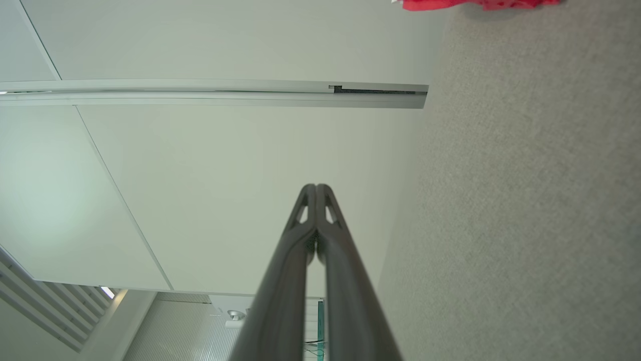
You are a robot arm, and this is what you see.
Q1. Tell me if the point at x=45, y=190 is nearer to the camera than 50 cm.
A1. No.

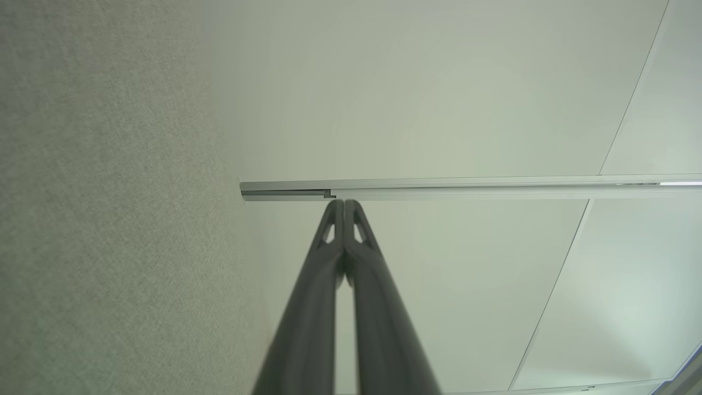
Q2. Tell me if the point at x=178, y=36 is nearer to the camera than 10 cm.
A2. No.

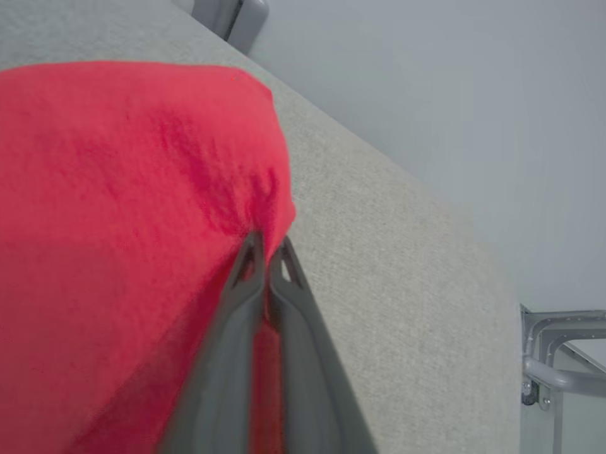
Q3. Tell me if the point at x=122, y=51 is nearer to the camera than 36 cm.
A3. Yes.

